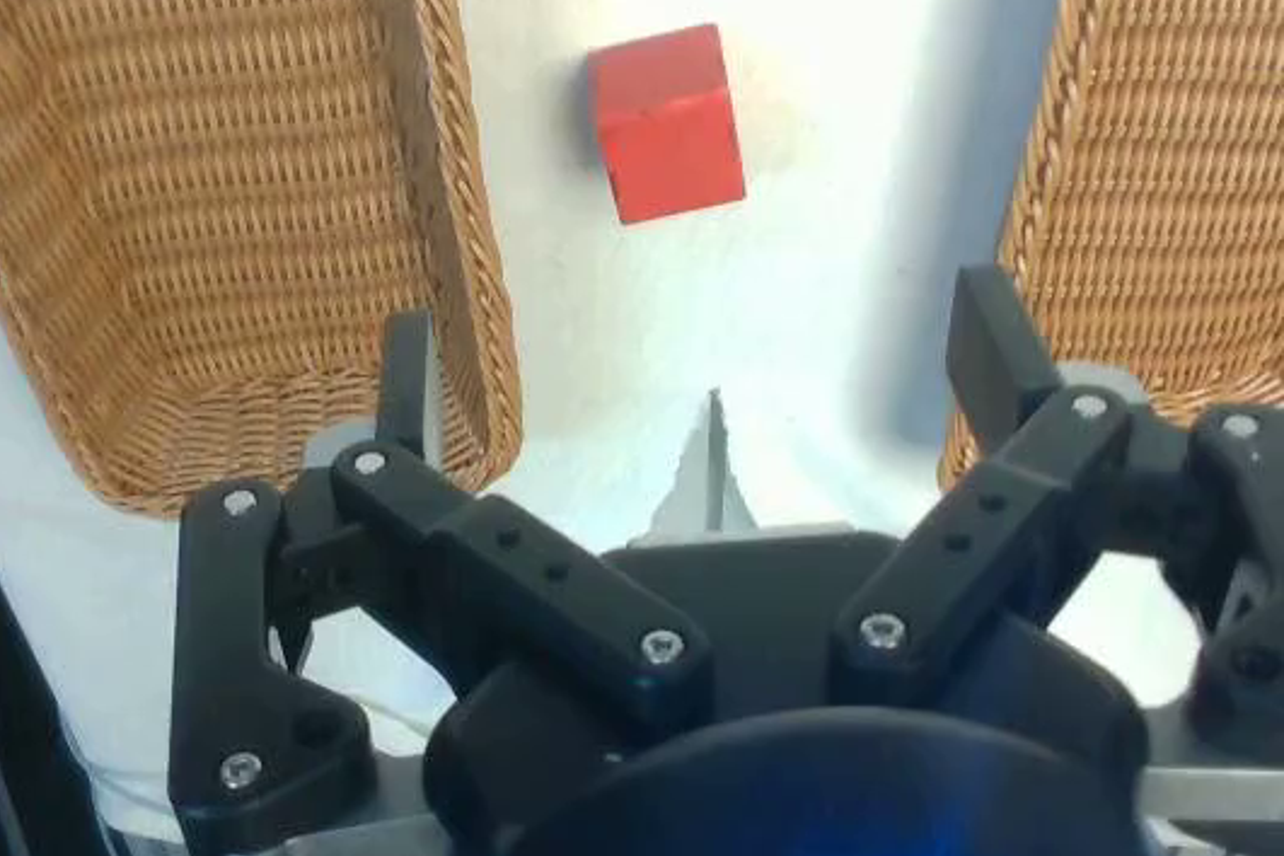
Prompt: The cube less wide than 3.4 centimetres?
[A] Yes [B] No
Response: [B]

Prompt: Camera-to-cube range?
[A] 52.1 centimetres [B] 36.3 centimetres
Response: [A]

